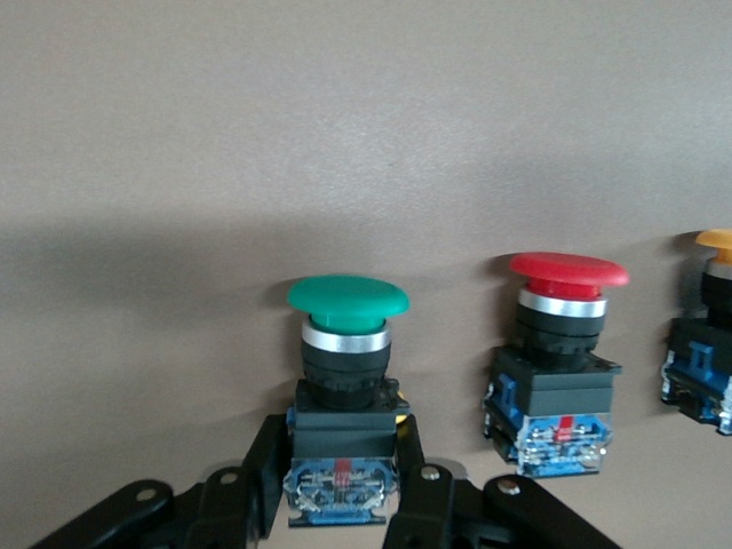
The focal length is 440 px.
> If this photo were flipped top-to-bottom, would the red-capped button seen at column 567, row 277 appear to the left or right of the green-capped button seen at column 344, row 303?
right
> Which side of the red-capped button seen at column 567, row 277 do I nudge, left or right, so it ends up closer to the middle of the image?
right
